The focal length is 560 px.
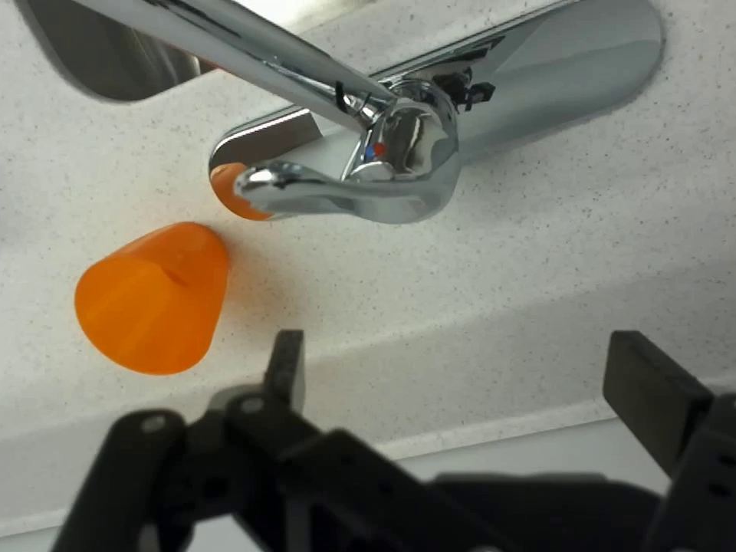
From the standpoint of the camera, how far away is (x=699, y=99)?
0.305 meters

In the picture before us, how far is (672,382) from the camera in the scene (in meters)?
0.130

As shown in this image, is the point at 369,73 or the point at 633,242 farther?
the point at 633,242

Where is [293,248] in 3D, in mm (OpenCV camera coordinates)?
(-49, -18, 362)

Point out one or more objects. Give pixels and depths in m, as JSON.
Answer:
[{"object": "orange cup", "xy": [156, 302], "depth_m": 0.356}]

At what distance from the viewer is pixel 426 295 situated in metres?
0.371

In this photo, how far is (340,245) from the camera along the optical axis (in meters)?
0.358

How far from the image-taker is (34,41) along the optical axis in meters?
0.313

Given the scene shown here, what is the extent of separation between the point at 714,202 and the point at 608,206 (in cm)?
5.7

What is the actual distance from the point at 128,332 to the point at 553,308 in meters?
0.261

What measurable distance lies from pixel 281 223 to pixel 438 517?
0.292 meters

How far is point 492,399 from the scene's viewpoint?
12.19 inches

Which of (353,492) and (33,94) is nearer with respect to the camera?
(353,492)

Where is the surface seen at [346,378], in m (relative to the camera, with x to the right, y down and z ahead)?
(-0.014, 0.067, 0.368)

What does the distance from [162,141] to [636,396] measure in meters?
0.293

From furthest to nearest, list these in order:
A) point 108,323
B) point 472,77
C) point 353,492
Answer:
point 108,323, point 472,77, point 353,492

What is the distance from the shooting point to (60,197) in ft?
1.170

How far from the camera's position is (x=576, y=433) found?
29.0 centimetres
